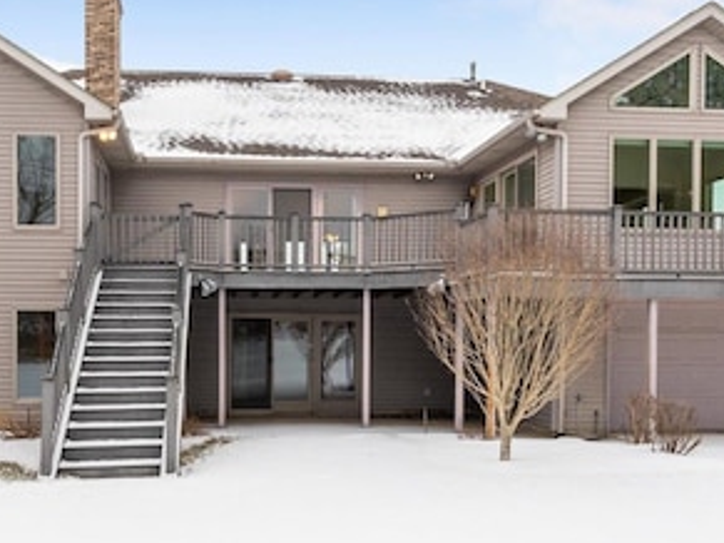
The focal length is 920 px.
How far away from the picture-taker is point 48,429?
10852mm

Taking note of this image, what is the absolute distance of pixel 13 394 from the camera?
49.8 feet

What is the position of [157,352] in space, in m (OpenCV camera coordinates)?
(-3.05, 1.20, 13.49)

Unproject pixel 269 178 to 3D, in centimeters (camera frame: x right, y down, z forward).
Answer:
(-188, -186, 1877)

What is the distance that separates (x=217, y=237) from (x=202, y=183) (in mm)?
1308

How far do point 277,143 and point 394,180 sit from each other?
251 cm

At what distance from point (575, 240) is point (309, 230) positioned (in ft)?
17.9

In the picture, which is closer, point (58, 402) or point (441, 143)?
point (58, 402)

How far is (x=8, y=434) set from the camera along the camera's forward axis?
14.3 m

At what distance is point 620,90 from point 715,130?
1.90m

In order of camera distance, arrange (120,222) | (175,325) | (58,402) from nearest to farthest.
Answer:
(58,402)
(175,325)
(120,222)

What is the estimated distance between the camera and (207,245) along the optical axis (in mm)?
17937

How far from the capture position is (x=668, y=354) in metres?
17.3

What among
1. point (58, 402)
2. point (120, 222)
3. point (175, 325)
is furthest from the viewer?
point (120, 222)

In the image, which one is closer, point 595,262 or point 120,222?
point 595,262

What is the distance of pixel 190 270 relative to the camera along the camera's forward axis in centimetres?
1554

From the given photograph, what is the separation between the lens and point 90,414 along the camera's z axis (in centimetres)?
1182

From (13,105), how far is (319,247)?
6.16 m

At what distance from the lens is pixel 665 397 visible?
1724cm

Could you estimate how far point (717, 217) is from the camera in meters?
16.4

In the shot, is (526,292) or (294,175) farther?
(294,175)

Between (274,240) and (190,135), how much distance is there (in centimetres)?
287

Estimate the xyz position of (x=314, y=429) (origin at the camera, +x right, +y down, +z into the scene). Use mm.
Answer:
(-839, 2784, 16082)
